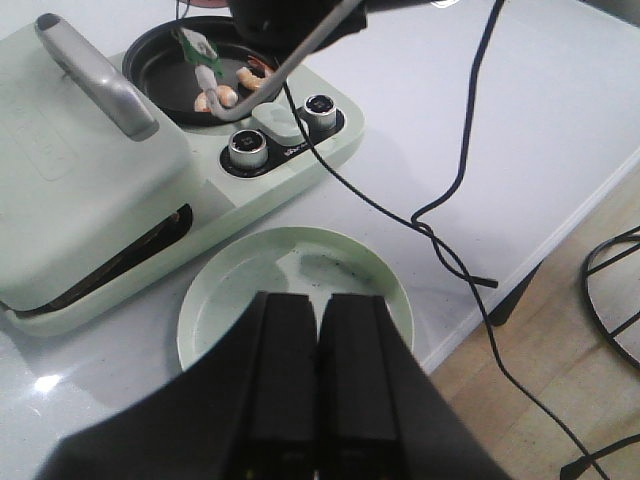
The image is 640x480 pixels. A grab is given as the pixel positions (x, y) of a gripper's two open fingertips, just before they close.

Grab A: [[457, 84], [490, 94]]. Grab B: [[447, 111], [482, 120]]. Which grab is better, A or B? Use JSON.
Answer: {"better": "B", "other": "off_balance"}

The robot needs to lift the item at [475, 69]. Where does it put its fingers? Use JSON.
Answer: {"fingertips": [[451, 124], [477, 129]]}

